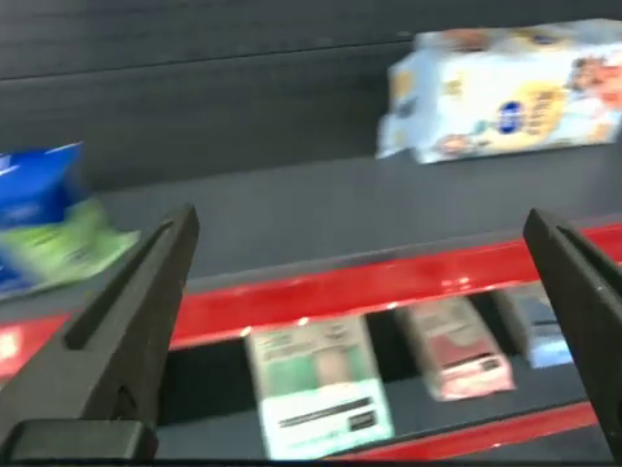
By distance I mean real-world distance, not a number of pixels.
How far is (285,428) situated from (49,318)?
358 millimetres

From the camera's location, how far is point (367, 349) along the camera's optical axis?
0.61 metres

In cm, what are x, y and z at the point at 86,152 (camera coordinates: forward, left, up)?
(47.0, 24.0, 8.7)

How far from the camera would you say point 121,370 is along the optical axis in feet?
0.27

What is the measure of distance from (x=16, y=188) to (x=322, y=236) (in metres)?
0.21

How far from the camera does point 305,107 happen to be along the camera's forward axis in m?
0.51

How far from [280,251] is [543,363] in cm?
52.7

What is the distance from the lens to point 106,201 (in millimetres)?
403

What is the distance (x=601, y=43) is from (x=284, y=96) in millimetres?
331

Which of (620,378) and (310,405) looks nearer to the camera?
(620,378)

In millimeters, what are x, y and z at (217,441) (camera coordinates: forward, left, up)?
(597, 130, -292)

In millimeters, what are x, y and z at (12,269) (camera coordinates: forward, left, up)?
(295, 200, -24)

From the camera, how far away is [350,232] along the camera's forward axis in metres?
0.35

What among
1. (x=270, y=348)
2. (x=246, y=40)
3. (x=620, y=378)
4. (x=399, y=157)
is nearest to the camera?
(x=620, y=378)

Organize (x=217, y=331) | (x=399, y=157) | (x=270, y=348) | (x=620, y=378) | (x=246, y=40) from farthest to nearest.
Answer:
(x=270, y=348) > (x=246, y=40) > (x=399, y=157) > (x=217, y=331) > (x=620, y=378)

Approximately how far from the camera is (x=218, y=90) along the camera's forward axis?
1.677ft

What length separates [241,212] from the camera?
378 millimetres

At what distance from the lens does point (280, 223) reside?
362 mm

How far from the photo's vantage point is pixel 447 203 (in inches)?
14.15

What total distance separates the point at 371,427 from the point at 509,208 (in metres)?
0.38

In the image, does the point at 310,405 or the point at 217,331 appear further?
the point at 310,405

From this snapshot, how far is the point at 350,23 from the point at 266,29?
9.9 centimetres

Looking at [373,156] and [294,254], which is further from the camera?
[373,156]
